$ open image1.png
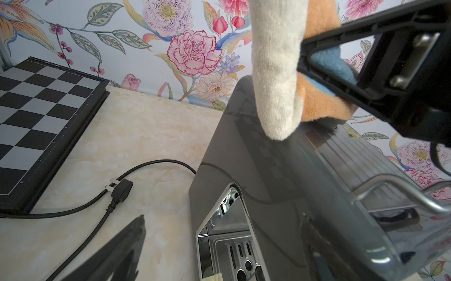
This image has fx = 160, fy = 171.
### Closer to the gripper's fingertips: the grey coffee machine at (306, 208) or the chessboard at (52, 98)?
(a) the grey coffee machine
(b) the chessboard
(a) the grey coffee machine

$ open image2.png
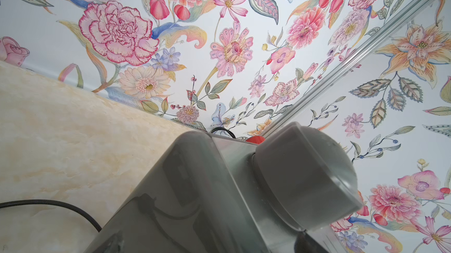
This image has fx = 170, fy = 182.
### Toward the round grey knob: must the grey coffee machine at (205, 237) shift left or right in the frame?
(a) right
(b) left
(a) right

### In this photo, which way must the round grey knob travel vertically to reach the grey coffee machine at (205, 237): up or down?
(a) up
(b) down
(b) down

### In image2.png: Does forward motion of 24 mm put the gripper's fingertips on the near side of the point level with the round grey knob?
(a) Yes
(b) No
(a) Yes

